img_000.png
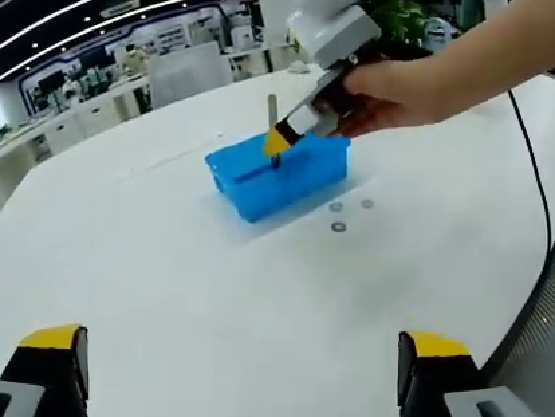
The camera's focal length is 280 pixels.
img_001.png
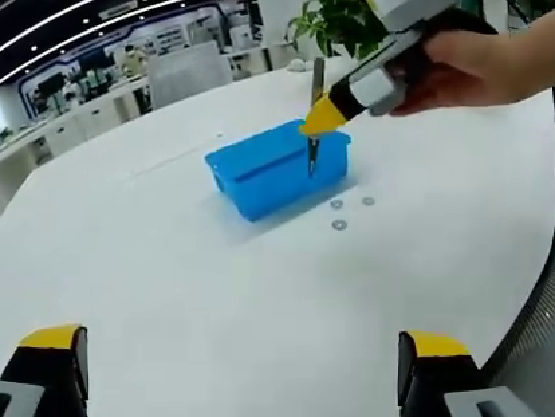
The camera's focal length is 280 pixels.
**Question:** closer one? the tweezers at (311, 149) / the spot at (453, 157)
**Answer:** the tweezers at (311, 149)

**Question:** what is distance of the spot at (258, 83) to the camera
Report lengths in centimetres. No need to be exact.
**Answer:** 96 centimeters

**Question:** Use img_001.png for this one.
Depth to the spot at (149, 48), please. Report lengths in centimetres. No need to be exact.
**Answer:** 394 centimeters

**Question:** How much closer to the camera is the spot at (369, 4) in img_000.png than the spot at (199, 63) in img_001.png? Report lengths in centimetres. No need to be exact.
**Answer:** 95 centimeters

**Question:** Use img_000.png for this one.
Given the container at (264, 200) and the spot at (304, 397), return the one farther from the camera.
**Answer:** the container at (264, 200)

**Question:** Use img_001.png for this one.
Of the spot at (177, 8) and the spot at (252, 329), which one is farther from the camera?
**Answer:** the spot at (177, 8)

